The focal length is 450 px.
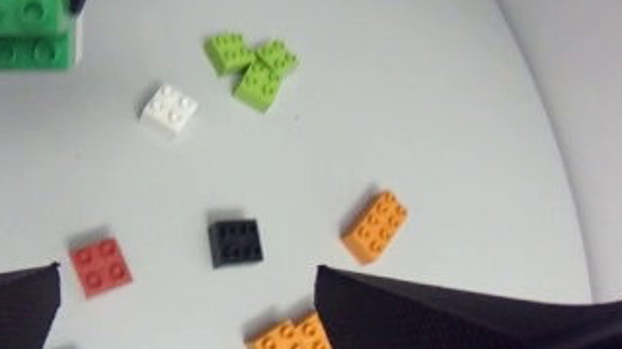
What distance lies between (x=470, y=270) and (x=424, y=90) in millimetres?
208

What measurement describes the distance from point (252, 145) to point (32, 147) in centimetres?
17.3

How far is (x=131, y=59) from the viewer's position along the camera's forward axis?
0.333 meters

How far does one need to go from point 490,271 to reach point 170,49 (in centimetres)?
39.8

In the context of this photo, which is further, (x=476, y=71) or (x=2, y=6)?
(x=476, y=71)

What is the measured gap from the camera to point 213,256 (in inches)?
11.87

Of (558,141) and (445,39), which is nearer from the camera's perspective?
(445,39)

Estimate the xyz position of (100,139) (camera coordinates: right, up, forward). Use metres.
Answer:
(-0.151, 0.026, 0.295)

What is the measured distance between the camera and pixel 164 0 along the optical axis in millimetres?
373

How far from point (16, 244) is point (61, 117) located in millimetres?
101

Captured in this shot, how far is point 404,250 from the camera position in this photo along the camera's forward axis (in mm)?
401

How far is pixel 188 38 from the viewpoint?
1.210 feet

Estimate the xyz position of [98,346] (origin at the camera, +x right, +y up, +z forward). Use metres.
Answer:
(-0.129, -0.112, 0.244)

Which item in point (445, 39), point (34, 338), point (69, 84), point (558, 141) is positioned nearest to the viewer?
point (34, 338)

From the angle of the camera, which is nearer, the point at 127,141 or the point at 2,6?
the point at 2,6

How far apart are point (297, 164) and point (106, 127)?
159 millimetres

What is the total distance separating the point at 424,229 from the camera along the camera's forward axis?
1.391ft

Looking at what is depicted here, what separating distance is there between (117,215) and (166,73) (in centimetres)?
13.0

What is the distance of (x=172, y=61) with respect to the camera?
35.2cm

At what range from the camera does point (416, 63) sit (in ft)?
1.718

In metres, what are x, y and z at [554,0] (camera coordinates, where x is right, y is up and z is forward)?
(0.453, 0.290, 0.662)

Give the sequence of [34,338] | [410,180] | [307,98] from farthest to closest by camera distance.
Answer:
[410,180]
[307,98]
[34,338]

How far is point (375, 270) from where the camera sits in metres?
0.376
